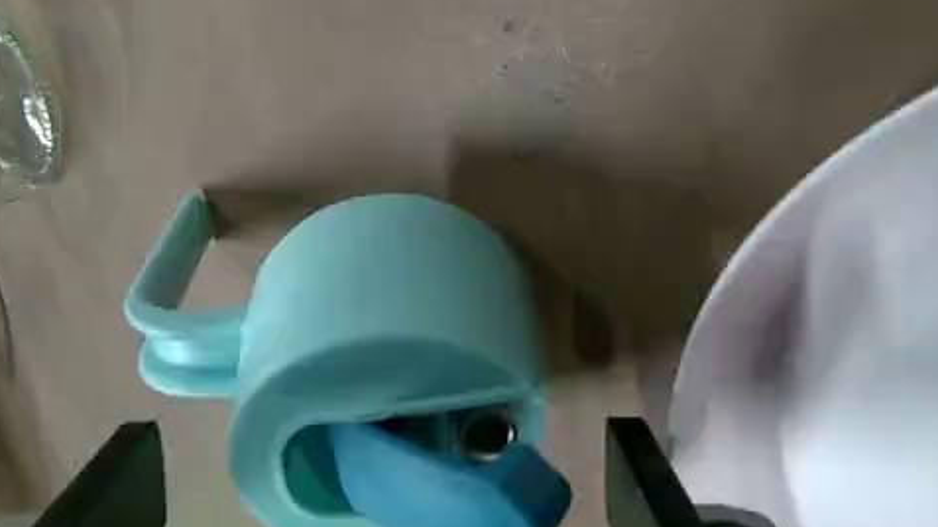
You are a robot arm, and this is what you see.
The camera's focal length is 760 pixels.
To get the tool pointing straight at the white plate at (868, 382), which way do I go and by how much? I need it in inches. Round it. right 3, up 1
